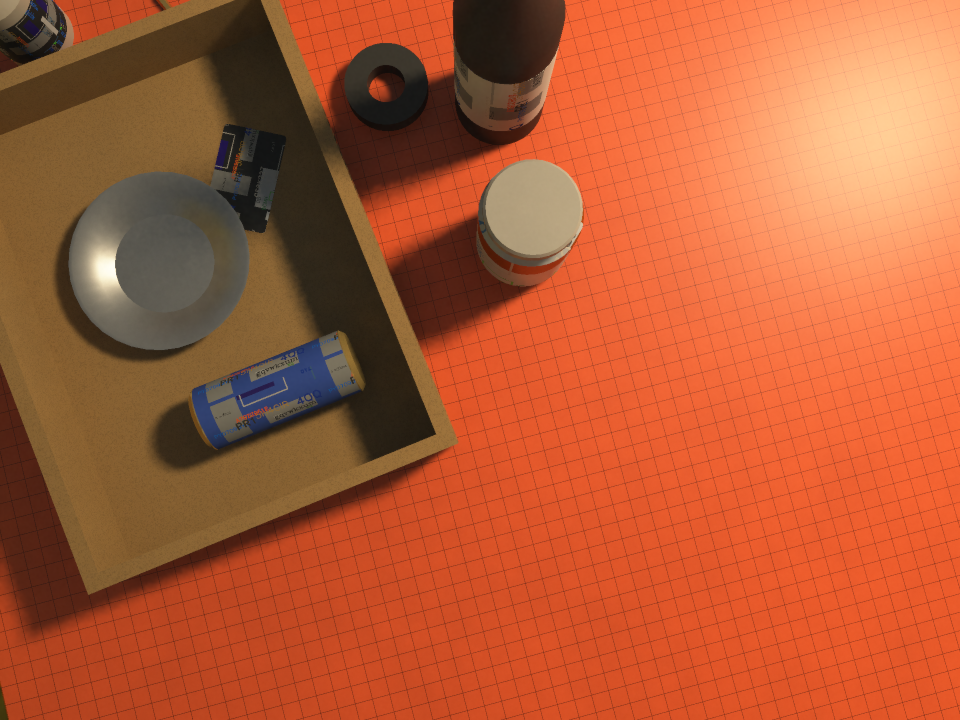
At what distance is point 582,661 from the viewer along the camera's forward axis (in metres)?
0.81

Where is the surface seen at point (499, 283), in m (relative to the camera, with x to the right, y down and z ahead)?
(0.017, -0.065, 0.827)

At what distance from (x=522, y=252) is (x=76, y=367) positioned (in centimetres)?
39.5

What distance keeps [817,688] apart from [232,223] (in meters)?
0.62

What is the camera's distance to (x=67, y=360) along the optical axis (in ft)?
2.67

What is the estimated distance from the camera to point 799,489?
81.9cm

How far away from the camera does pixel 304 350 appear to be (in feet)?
2.54

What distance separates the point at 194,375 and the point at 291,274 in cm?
11.7

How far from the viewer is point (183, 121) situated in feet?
2.72

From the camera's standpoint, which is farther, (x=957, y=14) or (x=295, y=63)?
(x=957, y=14)

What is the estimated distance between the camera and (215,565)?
807 mm

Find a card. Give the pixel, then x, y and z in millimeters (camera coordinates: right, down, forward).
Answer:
(248,173), at (-197, -158, 825)

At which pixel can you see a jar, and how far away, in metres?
(528, 222), 0.698 metres

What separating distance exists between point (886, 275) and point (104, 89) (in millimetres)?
683

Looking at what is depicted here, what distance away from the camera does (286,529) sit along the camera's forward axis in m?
0.81

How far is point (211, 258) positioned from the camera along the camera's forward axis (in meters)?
0.82

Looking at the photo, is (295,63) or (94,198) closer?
(295,63)

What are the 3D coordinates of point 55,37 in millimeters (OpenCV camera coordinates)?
(-351, -267, 804)
